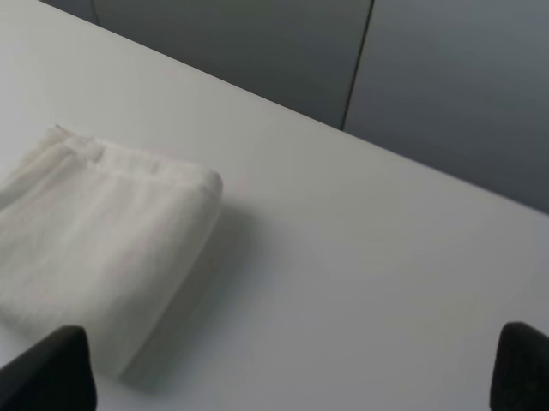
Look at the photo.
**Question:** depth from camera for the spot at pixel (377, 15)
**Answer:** 64.1 centimetres

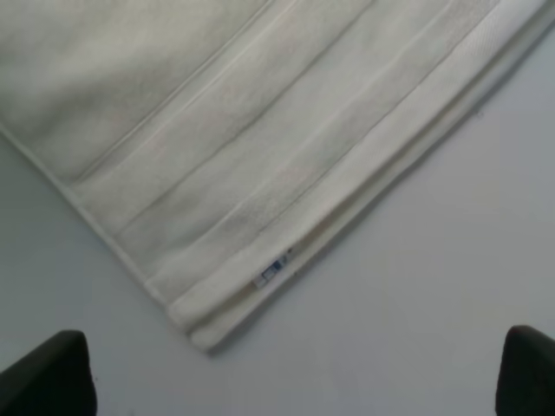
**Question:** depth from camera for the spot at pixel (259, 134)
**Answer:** 27.8 centimetres

